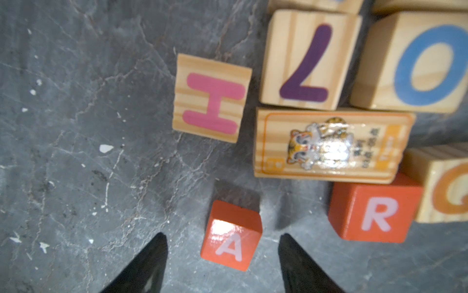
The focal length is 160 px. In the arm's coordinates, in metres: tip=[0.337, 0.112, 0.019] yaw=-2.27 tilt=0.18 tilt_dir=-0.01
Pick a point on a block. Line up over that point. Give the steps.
Block: pixel (232, 236)
Where the gripper would land: (226, 240)
Offset right in the image ≈ 0.004 m
Offset up in the image ≈ 0.006 m
Image right, in the arm's axes = (cos(yaw), sin(yaw)) = (cos(-2.27), sin(-2.27)) = (-0.644, -0.765)
Image up, in the arm's axes = (-sin(yaw), cos(yaw)) = (0.765, -0.644)
Move = offset right * image right + offset up * image up = 0.004 * (-0.644, -0.765) + 0.006 * (0.765, -0.644) = (0.002, -0.007) m
Goal = tip + move = (0.337, 0.112) + (0.002, -0.007) = (0.339, 0.105) m
Length of the move = sqrt(0.002^2 + (-0.007)^2) = 0.007 m
Already lined up (within 0.02 m)? 0.007 < 0.02, so yes
